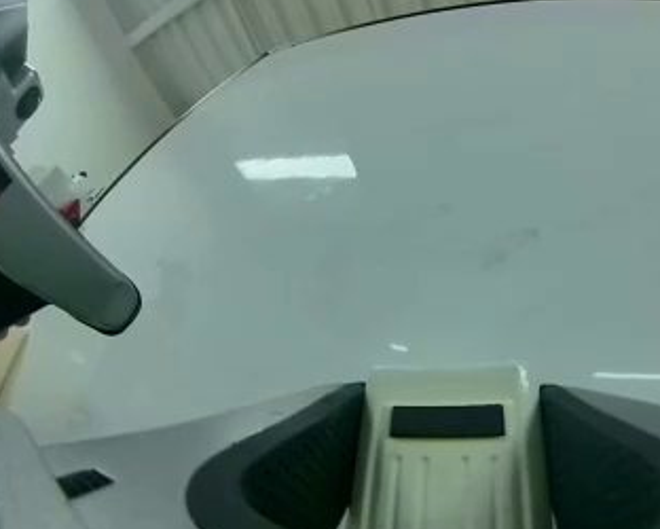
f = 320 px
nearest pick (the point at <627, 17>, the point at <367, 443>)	The point at <367, 443>
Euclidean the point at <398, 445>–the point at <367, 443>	0.010 m
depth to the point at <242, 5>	1.693 m
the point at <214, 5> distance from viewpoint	1.779 m
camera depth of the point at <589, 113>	0.140 m
